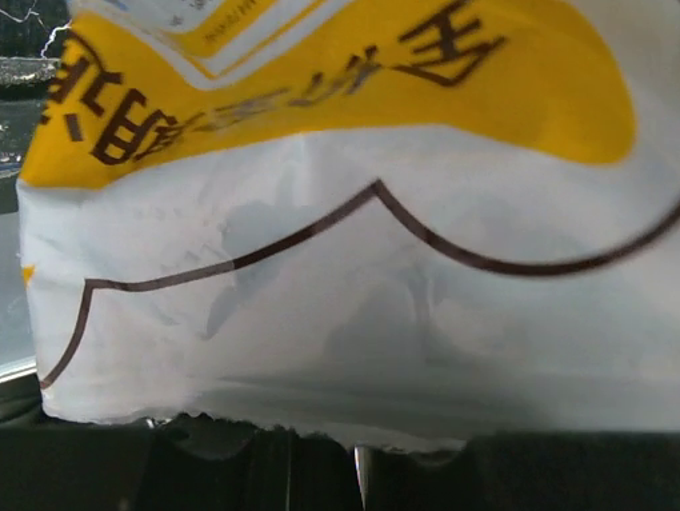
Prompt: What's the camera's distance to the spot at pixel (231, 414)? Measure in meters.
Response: 0.08 metres, roughly.

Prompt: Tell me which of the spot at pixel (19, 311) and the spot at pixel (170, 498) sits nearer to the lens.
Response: Closer: the spot at pixel (170, 498)

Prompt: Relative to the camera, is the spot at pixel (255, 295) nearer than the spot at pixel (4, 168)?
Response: yes

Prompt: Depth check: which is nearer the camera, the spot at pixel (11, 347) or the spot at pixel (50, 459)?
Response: The closer one is the spot at pixel (50, 459).

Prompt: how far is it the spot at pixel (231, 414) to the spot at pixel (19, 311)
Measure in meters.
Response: roughly 0.58 metres

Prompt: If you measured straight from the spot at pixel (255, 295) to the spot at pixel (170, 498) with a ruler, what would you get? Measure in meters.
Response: Around 0.04 metres, point to point.

